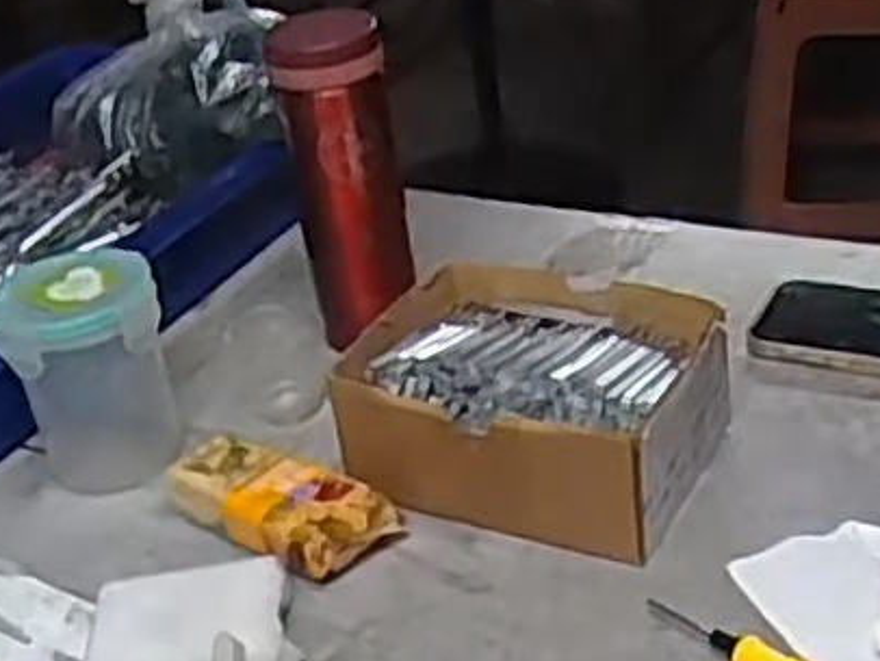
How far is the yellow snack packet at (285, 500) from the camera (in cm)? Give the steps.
Edge pixels: (181, 454), (374, 550)
Actual size ≈ 10.0 cm
Apparent size = sqrt((374 - 181)^2 + (550 - 454)^2) = 216 px
Focal length ≈ 1360 px
Depth = focal length * actual size / apparent size = 1360 * 10.0 / 216 = 63.0 cm
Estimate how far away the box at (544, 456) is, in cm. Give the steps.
Edge pixels: (332, 411), (732, 411)
Actual size ≈ 19.3 cm
Apparent size = 732 - 332 = 400 px
Depth = focal length * actual size / apparent size = 1360 * 19.3 / 400 = 65.6 cm
